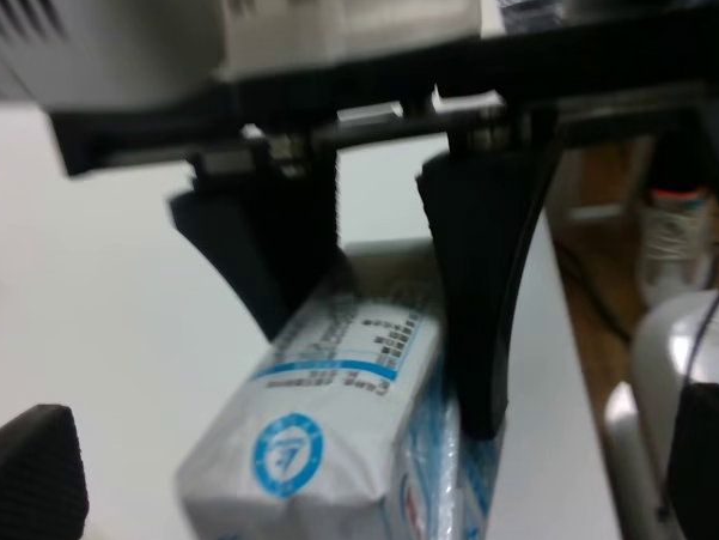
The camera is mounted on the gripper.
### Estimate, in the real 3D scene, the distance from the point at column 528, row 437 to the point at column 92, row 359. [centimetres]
22.7 cm

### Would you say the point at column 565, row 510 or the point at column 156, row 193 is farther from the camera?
The point at column 156, row 193

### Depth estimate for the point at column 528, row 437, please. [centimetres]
34.5 cm

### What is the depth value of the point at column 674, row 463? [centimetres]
12.1 cm

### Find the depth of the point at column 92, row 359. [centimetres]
38.8 cm

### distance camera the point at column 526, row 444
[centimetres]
34.4 cm

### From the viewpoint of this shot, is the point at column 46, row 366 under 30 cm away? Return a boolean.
False

